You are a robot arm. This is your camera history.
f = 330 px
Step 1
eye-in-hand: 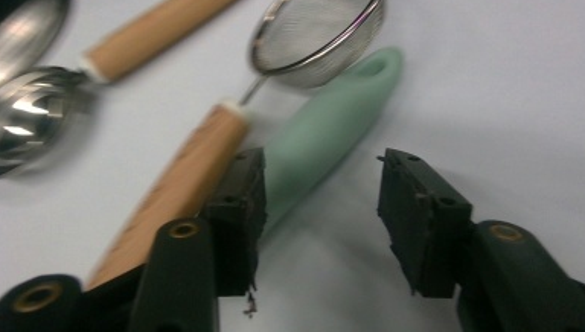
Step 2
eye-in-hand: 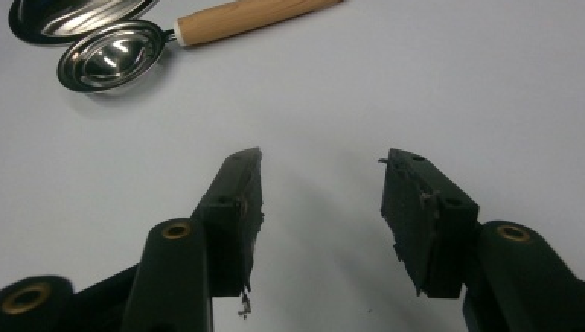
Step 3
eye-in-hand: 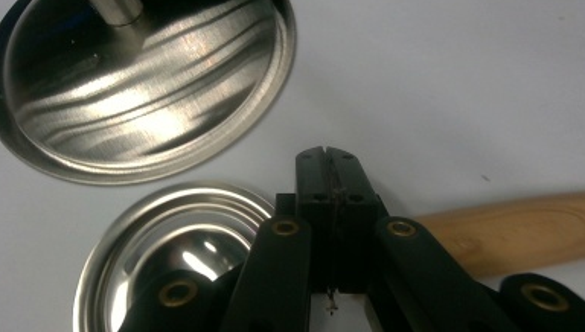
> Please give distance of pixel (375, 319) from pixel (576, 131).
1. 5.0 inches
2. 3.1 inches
1
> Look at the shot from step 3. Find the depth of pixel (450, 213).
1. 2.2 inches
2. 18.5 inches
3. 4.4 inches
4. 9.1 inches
3
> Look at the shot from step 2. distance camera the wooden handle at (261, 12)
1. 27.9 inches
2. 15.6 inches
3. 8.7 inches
3
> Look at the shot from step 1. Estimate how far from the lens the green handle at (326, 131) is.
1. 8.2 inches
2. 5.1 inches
2
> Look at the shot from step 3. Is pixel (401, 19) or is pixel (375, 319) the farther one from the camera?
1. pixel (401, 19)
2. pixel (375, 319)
1
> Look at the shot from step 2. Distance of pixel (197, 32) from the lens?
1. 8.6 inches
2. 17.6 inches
1
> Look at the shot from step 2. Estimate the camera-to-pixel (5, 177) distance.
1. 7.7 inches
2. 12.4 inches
1
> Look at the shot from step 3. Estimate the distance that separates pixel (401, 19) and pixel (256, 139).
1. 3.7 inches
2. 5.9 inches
1
